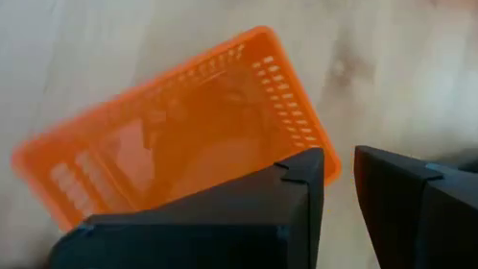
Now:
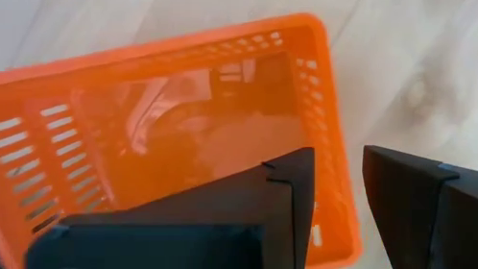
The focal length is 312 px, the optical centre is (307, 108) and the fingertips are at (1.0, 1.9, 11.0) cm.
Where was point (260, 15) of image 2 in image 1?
[223, 38]
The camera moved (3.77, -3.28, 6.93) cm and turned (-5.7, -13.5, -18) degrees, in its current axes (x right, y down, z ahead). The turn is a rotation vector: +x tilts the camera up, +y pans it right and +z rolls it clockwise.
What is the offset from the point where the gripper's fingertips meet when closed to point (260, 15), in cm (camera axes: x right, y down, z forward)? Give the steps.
Match in image 1: (223, 38)
Lens distortion: small
Without the rotation = (223, 38) rotated by (5.7, 13.5, 18) degrees = (326, -4)
Shift in x = 326 - 260 = 66 px
Pixels from centre = 326 - 307 = 19 px
Depth = (focal length * move right - pixels from centre * move ahead) / shift = (312 * 3.77 - 19 * 6.93) / 66 = (1176.24 - 131.67) / 66 = 1044.57 / 66 = 15.8 cm
Right of the camera = (x - centre x) * depth / focal length = (260 - 307) * 15.8 / 312 = -2.4 cm
Down from the camera = (y - centre y) * depth / focal length = (15 - 108) * 15.8 / 312 = -4.7 cm
Offset = (right, down, depth) - fingertips = (-2.4, -4.7, 15.8) - (1.0, 1.9, 11.0) = (-3.4, -6.6, 4.8) cm
Would the fingertips close on that exact spot? no
